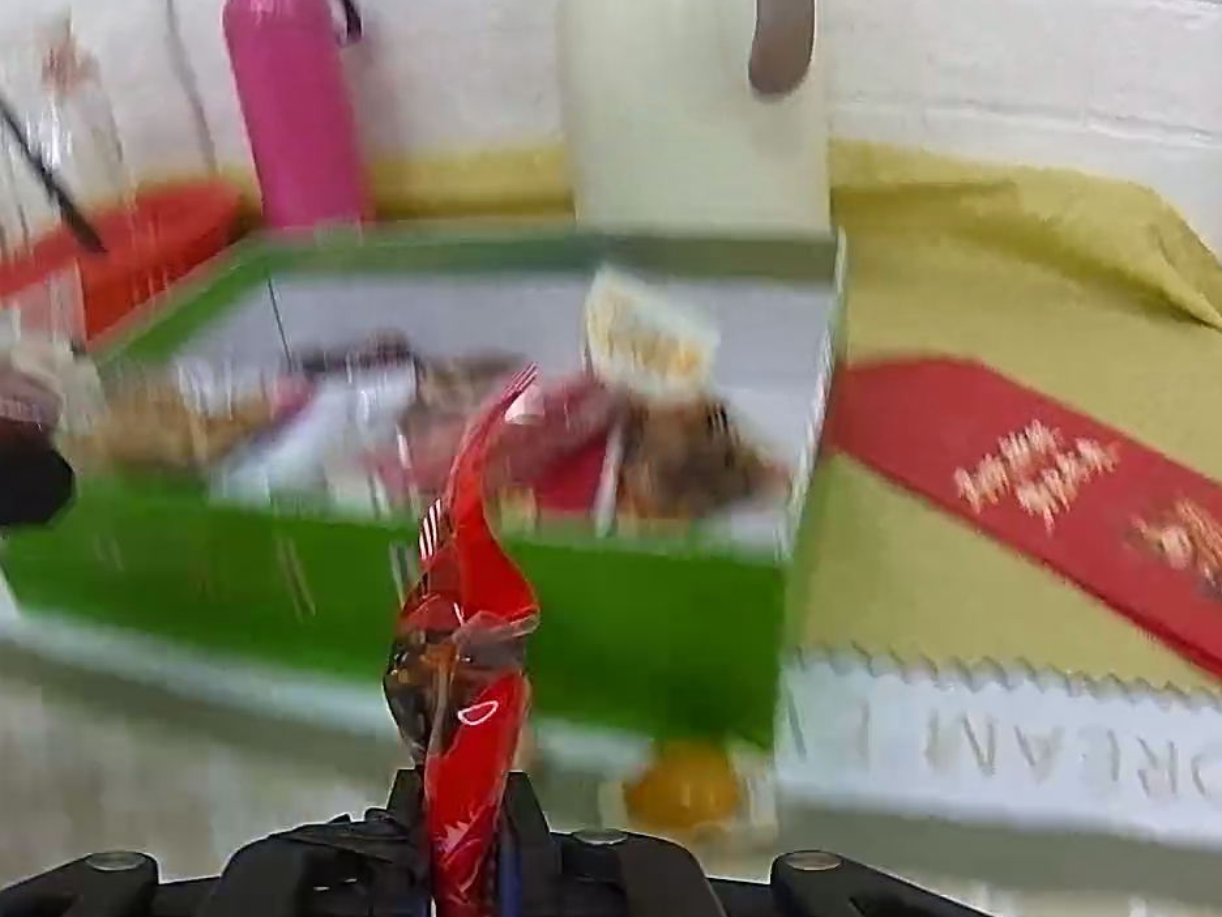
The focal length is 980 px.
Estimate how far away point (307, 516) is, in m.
0.248
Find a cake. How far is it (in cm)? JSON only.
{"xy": [1, 402], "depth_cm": 20.4}
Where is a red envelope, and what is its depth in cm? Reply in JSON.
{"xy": [1098, 514], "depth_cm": 28.9}
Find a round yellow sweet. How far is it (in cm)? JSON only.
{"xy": [687, 788], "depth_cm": 22.3}
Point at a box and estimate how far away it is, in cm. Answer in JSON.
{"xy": [590, 606], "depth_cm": 22.8}
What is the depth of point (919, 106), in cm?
45.3
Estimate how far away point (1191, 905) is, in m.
0.173
